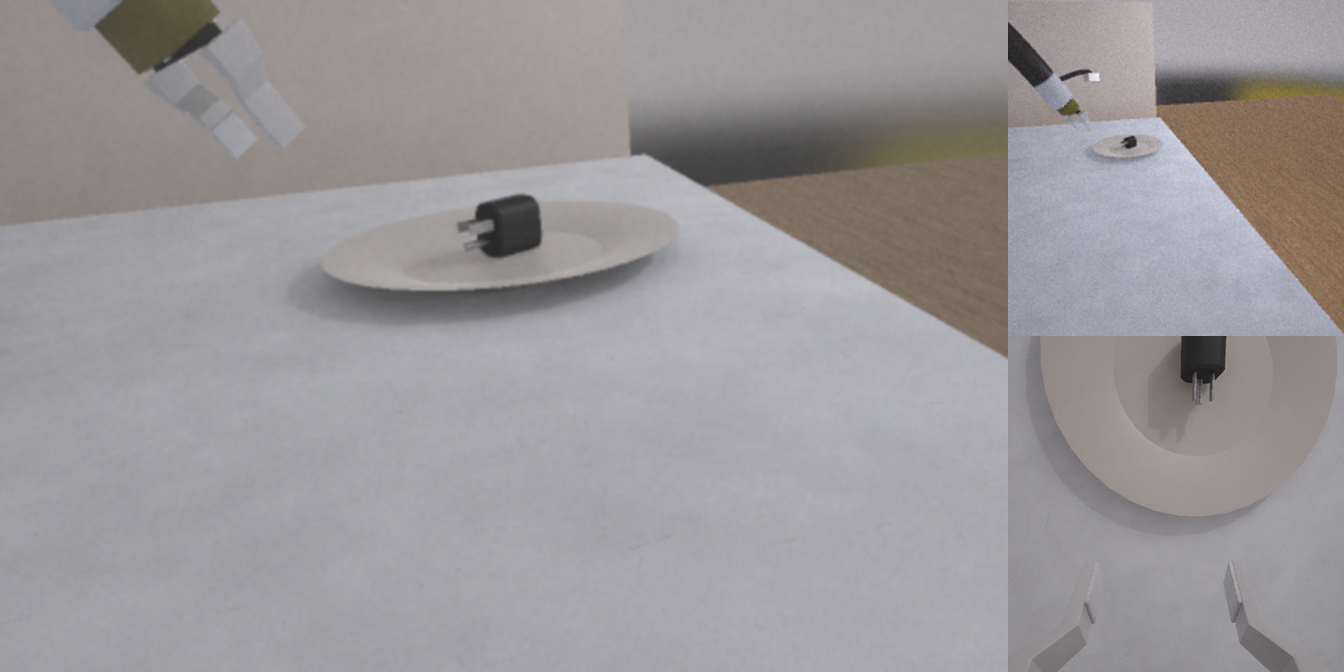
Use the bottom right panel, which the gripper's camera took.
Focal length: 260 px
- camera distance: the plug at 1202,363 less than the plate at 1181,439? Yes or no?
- yes
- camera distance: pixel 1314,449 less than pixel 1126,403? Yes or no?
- no
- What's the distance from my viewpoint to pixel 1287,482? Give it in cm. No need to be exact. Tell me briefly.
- By my estimate, pixel 1287,482 is 23 centimeters from the camera.
